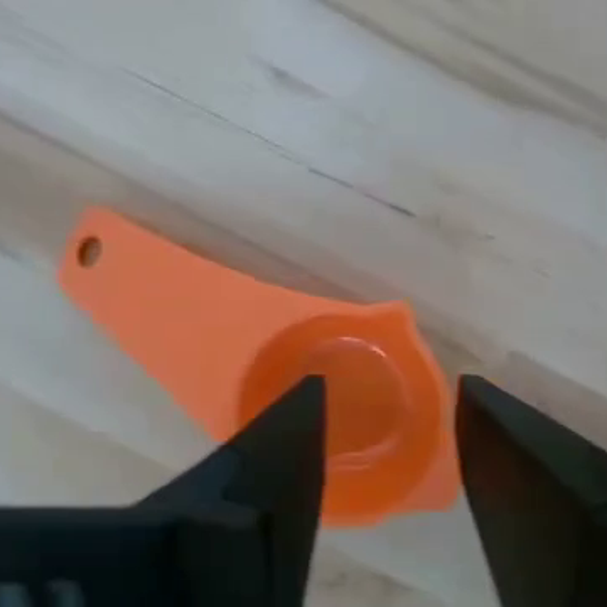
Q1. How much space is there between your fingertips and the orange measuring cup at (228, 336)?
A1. 6.3 cm

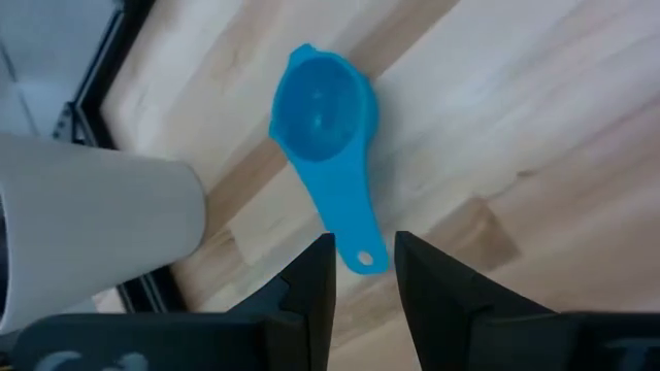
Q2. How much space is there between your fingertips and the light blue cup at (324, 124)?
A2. 13.5 cm

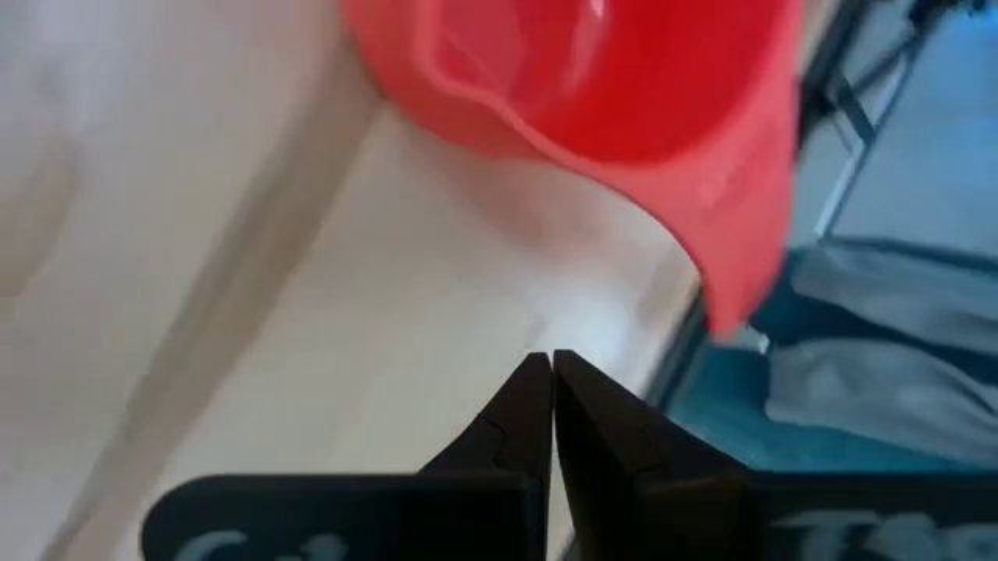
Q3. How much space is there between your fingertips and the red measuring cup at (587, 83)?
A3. 7.3 cm

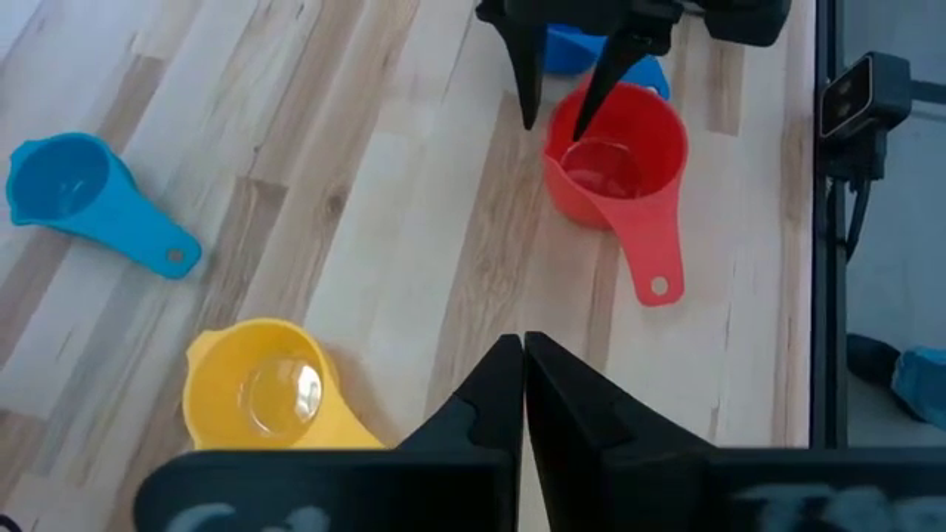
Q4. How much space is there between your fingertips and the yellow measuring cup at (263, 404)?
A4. 23.9 cm

